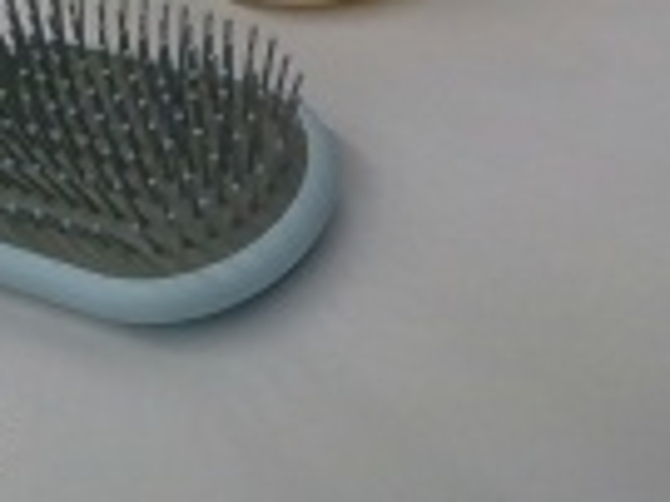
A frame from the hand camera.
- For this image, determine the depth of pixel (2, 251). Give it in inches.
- Approximately 9.4 inches.
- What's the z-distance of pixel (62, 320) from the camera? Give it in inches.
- Approximately 9.7 inches.
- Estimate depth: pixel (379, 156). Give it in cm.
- Approximately 26.5 centimeters.
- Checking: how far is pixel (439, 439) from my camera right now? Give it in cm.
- Approximately 21.3 centimeters.
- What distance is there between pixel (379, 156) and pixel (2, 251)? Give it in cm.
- Approximately 8.9 centimeters.
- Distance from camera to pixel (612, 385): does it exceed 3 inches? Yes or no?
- Yes.
